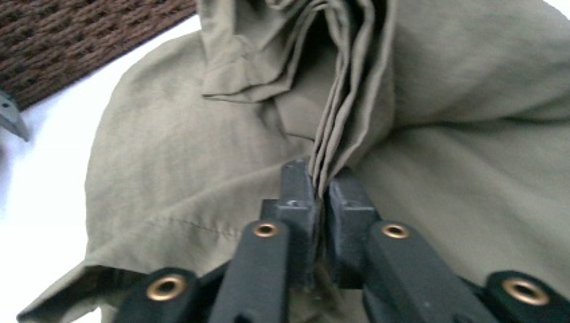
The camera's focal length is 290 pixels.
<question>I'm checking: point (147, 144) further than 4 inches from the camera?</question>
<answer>yes</answer>
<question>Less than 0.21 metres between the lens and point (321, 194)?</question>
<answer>yes</answer>
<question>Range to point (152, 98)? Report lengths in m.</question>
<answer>0.163 metres</answer>
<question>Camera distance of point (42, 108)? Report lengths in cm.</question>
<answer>24.5 centimetres</answer>
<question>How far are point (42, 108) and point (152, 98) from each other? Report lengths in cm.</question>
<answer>15.4 centimetres</answer>
